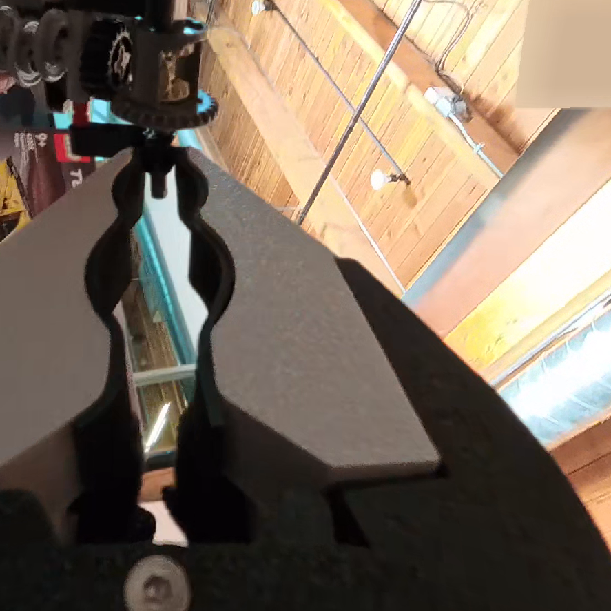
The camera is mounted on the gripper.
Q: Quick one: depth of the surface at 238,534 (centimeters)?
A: It's 49.1 centimeters away.
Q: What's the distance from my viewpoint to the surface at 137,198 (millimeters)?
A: Roughly 119 millimeters from the viewpoint.
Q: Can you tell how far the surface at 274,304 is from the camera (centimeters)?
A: Its depth is about 8.9 centimeters.
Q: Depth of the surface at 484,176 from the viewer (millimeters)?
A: I'd say 2988 millimeters.
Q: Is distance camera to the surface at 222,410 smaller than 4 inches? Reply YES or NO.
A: YES
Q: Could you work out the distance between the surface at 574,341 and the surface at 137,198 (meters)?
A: Looks like 2.266 meters.
